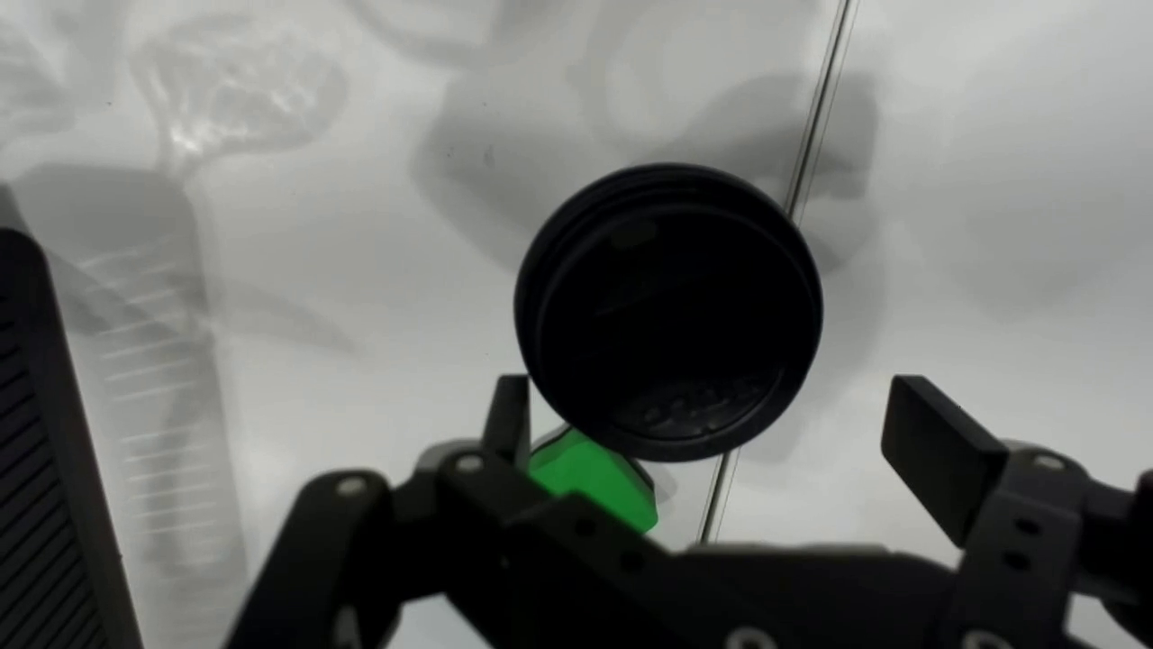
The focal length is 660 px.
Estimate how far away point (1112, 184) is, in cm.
25.7
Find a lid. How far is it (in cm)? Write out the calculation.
Location: (669, 311)
Edges: (540, 228), (797, 391)
Size in pixels = sqrt((797 - 540)**2 + (391 - 228)**2) = 304 px
Real size ~ 7.6 cm
Distance = focal length * real size / size in pixels = 660 * 7.6 / 304 = 16.5 cm
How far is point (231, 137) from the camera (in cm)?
23.8
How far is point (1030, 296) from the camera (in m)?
0.28
